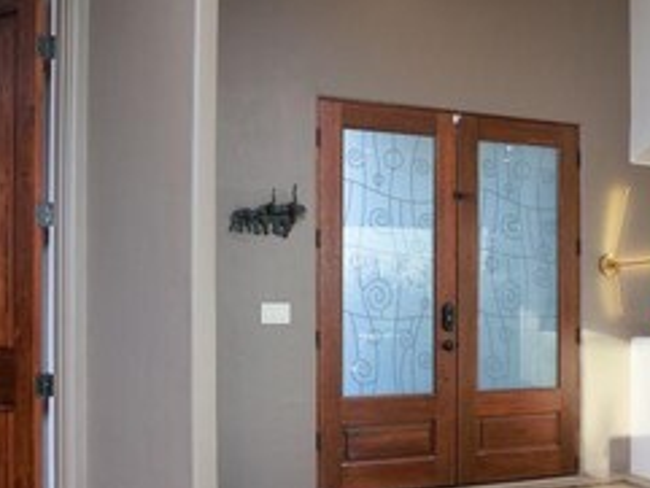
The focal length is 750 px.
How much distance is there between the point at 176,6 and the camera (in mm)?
2997

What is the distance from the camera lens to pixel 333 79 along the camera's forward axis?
4.75 m

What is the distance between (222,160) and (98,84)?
4.47 feet

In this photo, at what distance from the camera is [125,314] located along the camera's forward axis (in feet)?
10.1

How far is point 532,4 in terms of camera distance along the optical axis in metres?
5.18

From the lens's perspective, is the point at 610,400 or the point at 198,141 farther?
the point at 610,400

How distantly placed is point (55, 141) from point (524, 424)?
3367mm

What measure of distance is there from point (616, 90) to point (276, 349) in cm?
305

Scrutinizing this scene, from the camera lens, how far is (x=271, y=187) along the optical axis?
15.1 feet

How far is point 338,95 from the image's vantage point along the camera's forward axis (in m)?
4.75

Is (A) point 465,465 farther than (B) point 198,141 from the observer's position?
Yes

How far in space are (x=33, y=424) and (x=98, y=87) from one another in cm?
136

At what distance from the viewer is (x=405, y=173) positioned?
4.85m

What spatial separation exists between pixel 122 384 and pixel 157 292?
0.41m

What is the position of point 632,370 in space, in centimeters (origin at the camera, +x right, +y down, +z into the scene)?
(221, 91, 510)

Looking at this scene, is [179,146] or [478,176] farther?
[478,176]

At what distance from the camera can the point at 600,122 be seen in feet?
17.2

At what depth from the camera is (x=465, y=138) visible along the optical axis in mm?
4957

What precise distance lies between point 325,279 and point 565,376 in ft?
6.01

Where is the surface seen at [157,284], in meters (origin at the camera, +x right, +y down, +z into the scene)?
(-0.61, 0.16, 2.98)

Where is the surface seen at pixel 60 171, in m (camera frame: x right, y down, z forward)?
(-1.01, -0.27, 3.17)
